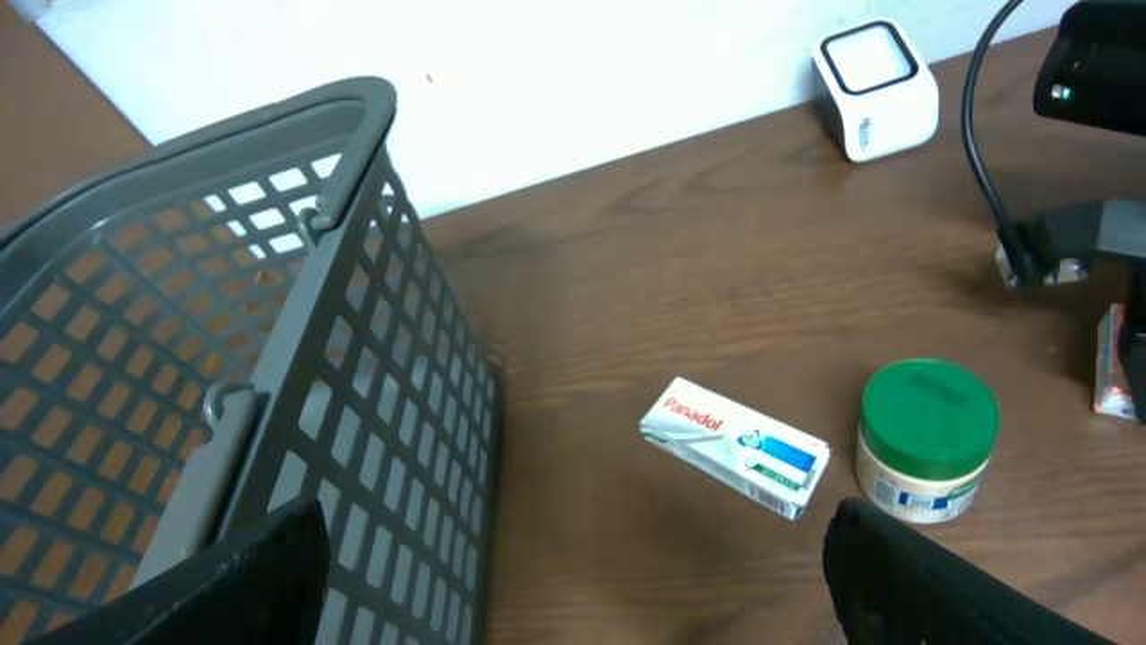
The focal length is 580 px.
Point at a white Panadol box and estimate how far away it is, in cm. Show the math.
Pixel: (735, 441)
Endpoints: (656, 405), (816, 485)
Size in pixels = √((816 - 656)² + (485 - 405)²) = 179 px
Physical size ≈ 12.0 cm
Depth = focal length × physical size / size in pixels = 580 × 12.0 / 179 = 38.9 cm
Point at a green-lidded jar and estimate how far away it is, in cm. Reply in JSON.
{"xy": [928, 418], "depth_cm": 30.8}
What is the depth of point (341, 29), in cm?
59.7
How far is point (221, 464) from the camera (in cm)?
17.0
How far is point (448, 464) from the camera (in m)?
0.36
